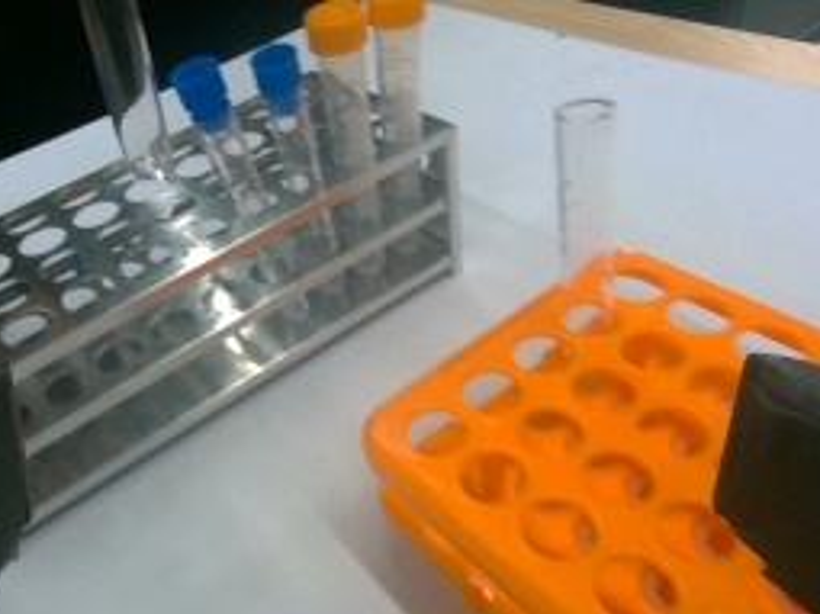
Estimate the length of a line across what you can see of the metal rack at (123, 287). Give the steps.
Physical size ≈ 11.5 cm
Edges: (95, 174), (214, 412)
Apparent size = √((214 - 95)² + (412 - 174)²) = 266 px
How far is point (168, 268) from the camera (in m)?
0.243
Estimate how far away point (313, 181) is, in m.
0.262
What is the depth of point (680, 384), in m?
0.199
